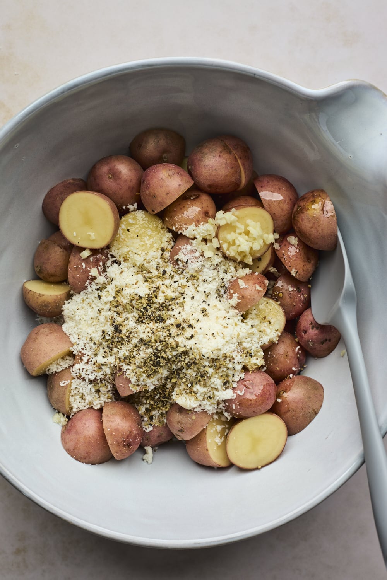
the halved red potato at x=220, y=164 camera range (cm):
40.2
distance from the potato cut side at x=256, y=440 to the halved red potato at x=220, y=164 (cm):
17.8
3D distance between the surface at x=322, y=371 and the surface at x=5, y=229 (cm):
22.7
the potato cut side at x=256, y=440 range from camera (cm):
40.7
